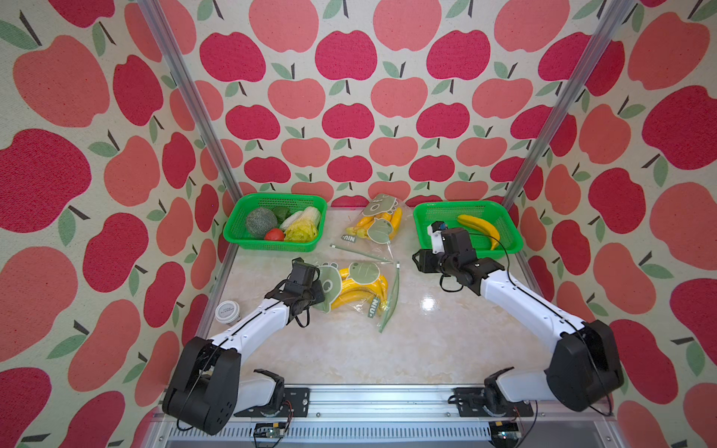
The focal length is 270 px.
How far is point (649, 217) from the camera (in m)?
0.64
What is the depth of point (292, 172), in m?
1.13
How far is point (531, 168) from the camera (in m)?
1.07
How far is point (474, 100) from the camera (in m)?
0.93
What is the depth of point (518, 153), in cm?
105.9
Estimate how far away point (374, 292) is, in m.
0.92
